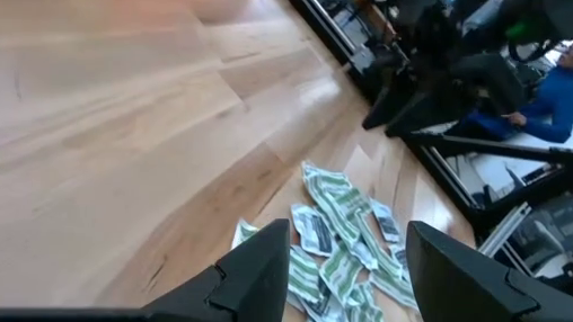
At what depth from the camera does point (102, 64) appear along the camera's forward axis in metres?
0.272

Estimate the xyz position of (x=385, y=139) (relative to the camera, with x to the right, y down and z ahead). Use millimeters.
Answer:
(176, -39, 643)

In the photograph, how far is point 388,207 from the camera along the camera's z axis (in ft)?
1.550

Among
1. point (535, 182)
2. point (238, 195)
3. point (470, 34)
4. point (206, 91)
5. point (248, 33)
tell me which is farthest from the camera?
point (535, 182)

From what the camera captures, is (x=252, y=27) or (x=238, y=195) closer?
(x=238, y=195)

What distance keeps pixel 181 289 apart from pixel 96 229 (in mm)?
157

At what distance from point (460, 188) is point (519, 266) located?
0.228 m

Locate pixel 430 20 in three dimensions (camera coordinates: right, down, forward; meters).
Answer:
(0.141, -0.138, 0.354)

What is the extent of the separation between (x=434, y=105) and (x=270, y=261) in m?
0.327

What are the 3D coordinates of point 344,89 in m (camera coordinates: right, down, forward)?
(0.102, -0.124, 0.637)

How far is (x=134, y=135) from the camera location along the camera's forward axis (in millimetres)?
254

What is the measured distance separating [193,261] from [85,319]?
7.94 inches

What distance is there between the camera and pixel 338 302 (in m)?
0.281

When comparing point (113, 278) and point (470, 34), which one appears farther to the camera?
point (470, 34)

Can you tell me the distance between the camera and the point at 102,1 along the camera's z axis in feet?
1.023

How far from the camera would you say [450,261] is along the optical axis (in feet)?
0.238

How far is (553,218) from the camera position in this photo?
106.18 inches

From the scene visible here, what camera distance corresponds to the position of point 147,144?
0.257 m

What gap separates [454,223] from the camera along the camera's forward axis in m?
0.656

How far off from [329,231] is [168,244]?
167 millimetres

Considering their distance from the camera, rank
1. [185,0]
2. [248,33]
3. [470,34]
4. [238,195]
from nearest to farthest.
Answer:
[238,195]
[470,34]
[185,0]
[248,33]

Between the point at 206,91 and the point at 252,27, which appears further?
the point at 252,27

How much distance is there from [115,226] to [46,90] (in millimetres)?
94
